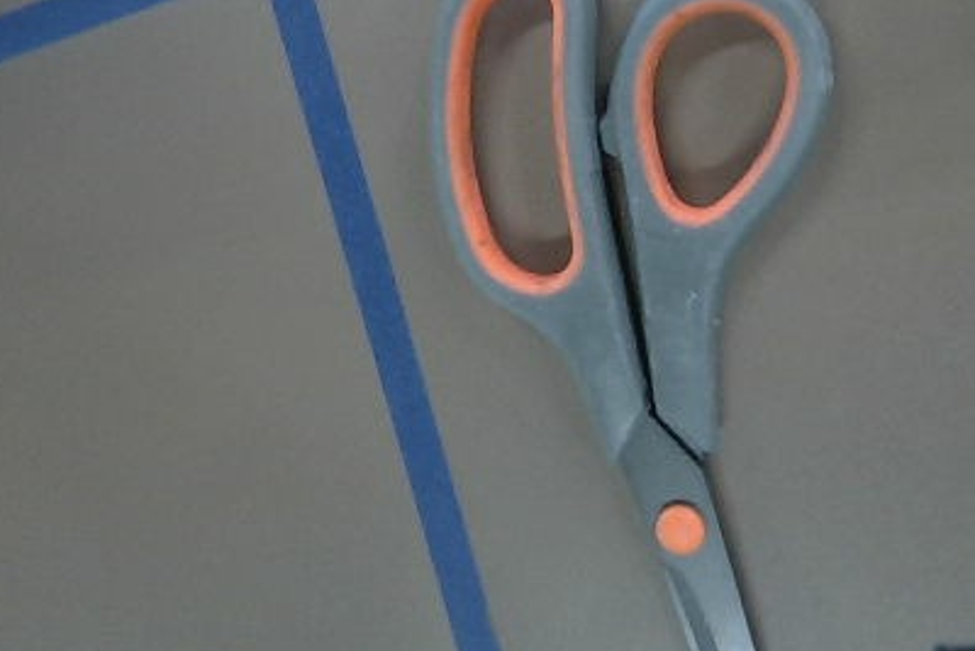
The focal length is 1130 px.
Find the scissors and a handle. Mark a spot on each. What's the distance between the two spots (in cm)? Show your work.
Scissors: pixel (639, 337), depth ≈ 23.1 cm
Handle: pixel (574, 305), depth ≈ 22.5 cm
Difference in the image plane ≈ 1.5 cm
Depth difference = 23.1 − 22.5 = 0.6 cm
Straight-line distance = √(difference in the image plane² + depth difference²) = √(1.5² + 0.6²) = 1.6 cm
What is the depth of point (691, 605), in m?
0.236
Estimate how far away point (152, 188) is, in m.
0.259
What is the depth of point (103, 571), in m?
0.279
